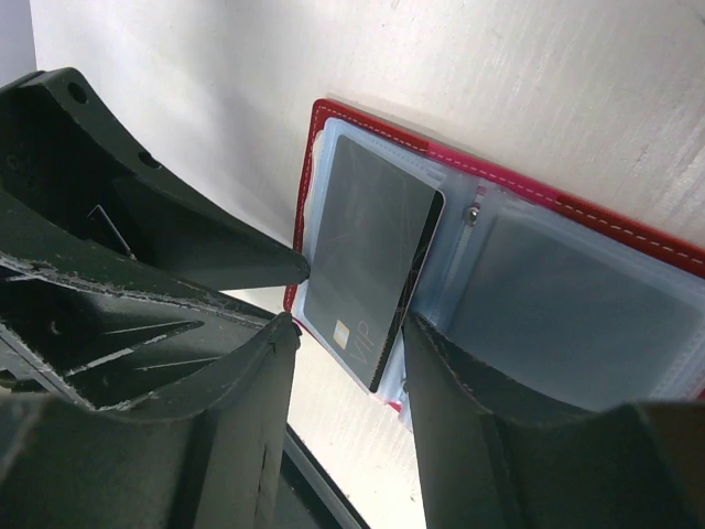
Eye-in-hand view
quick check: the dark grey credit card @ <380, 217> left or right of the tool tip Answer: right
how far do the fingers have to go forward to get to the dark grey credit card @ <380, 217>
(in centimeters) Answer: 3.0cm
